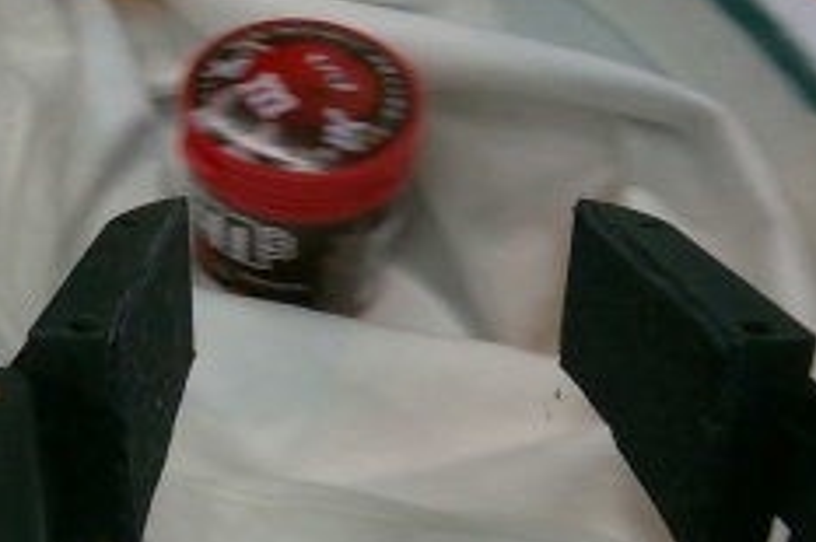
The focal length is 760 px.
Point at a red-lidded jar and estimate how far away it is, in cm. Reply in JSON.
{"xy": [302, 162], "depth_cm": 18.2}
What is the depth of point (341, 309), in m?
0.23
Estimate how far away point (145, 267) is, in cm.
8.1
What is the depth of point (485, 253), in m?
0.24
